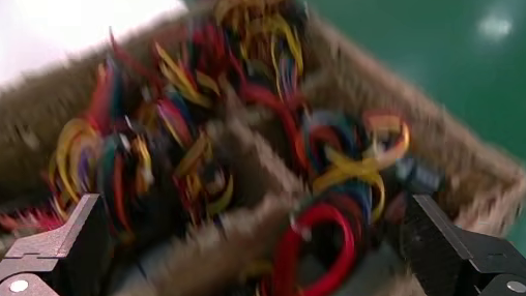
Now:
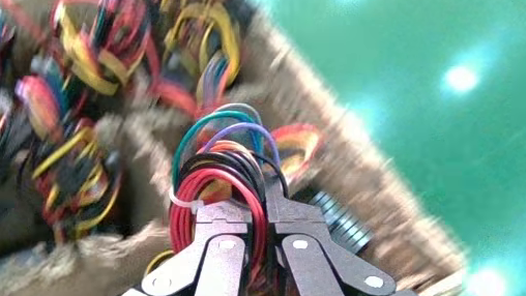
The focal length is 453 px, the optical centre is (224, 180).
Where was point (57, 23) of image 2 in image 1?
[157, 60]
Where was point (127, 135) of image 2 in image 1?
[233, 134]
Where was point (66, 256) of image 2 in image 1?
[214, 231]
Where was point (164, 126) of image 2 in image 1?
[257, 122]
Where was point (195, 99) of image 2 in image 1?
[277, 96]
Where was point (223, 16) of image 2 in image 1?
[282, 24]
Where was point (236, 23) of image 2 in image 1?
[293, 26]
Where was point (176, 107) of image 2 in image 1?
[262, 104]
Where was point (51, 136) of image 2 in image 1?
[186, 143]
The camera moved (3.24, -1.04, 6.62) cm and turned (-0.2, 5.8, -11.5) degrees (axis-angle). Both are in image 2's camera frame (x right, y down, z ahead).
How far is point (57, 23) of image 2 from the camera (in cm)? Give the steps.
Match in image 1: (157, 60)
Lens distortion: small
Corrected for the turn = (157, 60) rotated by (0.2, -5.8, 11.5) degrees = (136, 40)
Shift in x = 136 − 57 = 79 px
Pixels from centre = 136 − 224 = -88 px
Depth = (focal length × move right − pixels from centre × move ahead) / shift = (453 × 3.24 − (-88) × 6.62) / 79 = (1467.72 − (-582.56)) / 79 = 2050.28 / 79 = 26.0 cm
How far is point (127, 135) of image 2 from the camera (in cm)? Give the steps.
Match in image 1: (233, 134)
Lens distortion: small
Corrected for the turn = (233, 134) rotated by (0.2, -5.8, 11.5) degrees = (197, 130)
Shift in x = 197 − 127 = 70 px
Pixels from centre = 197 − 224 = -27 px
Depth = (focal length × move right − pixels from centre × move ahead) / shift = (453 × 3.24 − (-27) × 6.62) / 70 = (1467.72 − (-178.74)) / 70 = 1646.46 / 70 = 23.5 cm
